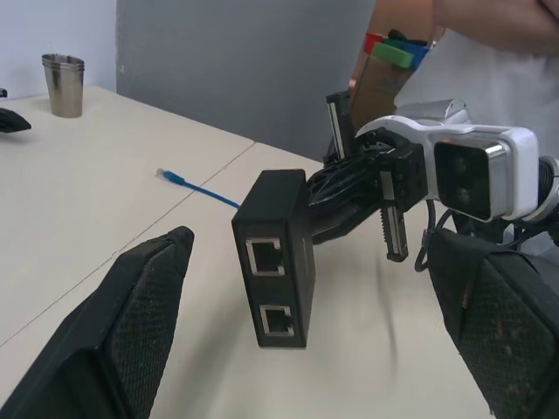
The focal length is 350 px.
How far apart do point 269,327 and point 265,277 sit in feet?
0.08

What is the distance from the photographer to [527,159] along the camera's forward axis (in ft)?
0.50

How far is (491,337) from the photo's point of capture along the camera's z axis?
70 mm

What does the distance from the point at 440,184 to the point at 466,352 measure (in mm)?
118

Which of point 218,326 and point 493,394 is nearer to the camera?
point 493,394

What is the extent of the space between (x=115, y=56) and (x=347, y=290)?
801 millimetres

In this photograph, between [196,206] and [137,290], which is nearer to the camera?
[137,290]

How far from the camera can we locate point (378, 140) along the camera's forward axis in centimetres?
19.5

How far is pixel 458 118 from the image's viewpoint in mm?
220

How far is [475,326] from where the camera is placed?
0.247 feet

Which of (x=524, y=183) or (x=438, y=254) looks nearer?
(x=438, y=254)

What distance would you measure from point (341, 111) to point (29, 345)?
25.7cm

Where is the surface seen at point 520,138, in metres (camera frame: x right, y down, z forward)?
(0.107, -0.032, 0.151)

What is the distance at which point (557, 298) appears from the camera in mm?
62

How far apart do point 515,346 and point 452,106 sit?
0.20 meters

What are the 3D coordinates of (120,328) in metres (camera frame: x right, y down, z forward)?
(-0.028, 0.021, 0.060)

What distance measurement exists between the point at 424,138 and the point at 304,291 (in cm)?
10.6

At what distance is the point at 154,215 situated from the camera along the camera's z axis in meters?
0.38

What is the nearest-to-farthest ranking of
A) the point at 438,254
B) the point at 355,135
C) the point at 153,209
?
the point at 438,254 → the point at 355,135 → the point at 153,209

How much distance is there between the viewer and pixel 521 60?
629mm

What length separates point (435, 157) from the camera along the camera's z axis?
17.7 centimetres

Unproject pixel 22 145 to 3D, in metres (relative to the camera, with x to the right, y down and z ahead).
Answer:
(-0.337, -0.086, 0.445)

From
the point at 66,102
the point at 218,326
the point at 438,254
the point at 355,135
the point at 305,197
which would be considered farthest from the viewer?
the point at 66,102
